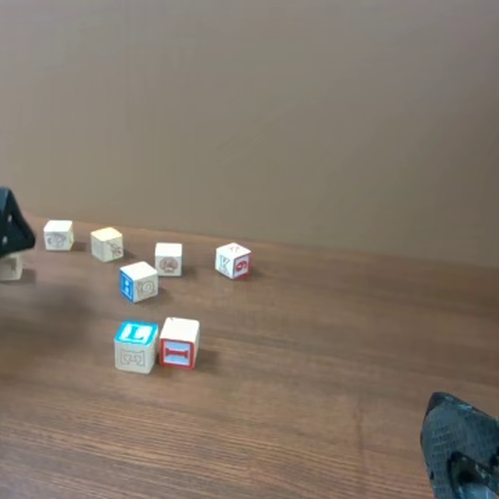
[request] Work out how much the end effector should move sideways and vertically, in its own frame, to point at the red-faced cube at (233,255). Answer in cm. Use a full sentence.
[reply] To line the gripper up with the red-faced cube at (233,255) in its own frame, it should move 2.9 cm right and 15.4 cm down.
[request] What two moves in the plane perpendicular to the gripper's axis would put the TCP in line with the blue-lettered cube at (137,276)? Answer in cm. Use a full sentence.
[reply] In the tool frame, pointing the fingers straight at the blue-lettered cube at (137,276) calls for a shift of 7.3 cm left and 14.9 cm down.
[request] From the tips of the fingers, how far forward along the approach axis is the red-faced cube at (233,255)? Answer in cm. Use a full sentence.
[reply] Along the tool axis, the red-faced cube at (233,255) sits beyond the tool tip by 40.2 cm.
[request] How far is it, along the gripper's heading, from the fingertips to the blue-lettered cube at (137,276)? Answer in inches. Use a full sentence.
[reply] The fingertips would draw level with the blue-lettered cube at (137,276) after a forward move of 13.4 in.
